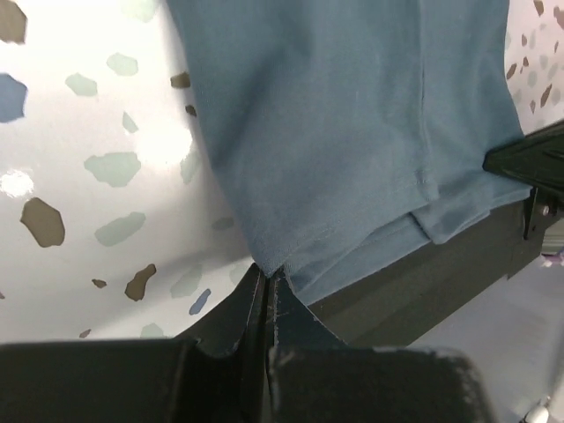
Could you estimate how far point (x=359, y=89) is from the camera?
The range from the camera to point (x=359, y=89) is 179 mm.

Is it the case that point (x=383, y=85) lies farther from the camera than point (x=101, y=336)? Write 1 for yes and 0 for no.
1

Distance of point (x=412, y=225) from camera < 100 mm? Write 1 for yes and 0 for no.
0

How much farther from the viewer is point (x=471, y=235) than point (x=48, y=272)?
Compared with point (x=48, y=272), point (x=471, y=235) is farther from the lens by 163 mm.

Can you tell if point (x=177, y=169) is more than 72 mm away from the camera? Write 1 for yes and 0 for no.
1

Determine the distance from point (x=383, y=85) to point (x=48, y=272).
The distance separating point (x=383, y=85) and point (x=48, y=272) is roughly 184 mm.

